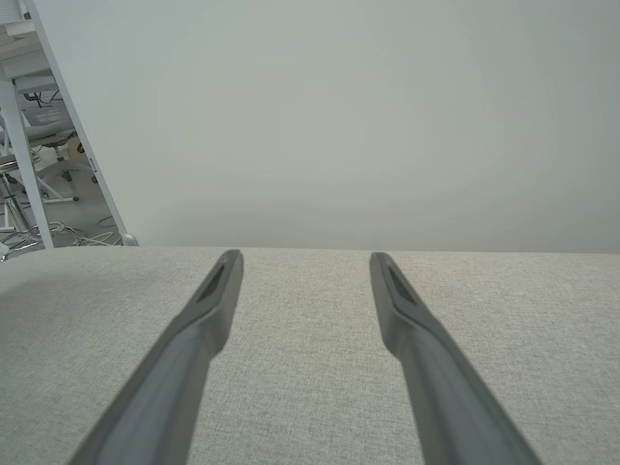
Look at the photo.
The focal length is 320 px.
<question>Identify the one closer to the camera: the surface at (255, 131) or the surface at (467, 132).</question>
<answer>The surface at (467, 132).</answer>
<question>what's the real distance the surface at (485, 343) to the surface at (100, 340)
A rough figure will do.</question>
<answer>34 cm.</answer>
<question>For the surface at (313, 111) and the surface at (100, 340), how much farther from the camera is the first? A rough figure will do.</question>
<answer>25 cm.</answer>
